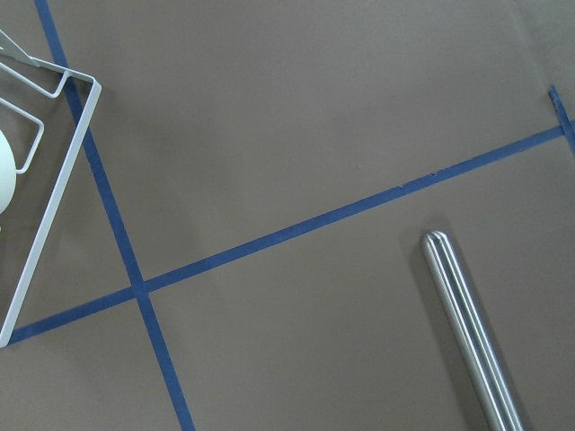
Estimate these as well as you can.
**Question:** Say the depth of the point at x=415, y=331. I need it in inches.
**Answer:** 13.8 inches.

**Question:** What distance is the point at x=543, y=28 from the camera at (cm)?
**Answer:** 38.7 centimetres.

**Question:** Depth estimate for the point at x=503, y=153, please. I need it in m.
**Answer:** 0.371 metres.

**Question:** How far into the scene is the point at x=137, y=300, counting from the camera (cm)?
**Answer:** 33.7 centimetres.

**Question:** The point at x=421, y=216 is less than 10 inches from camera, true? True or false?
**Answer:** False.

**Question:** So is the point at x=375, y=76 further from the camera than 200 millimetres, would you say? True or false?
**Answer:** True.

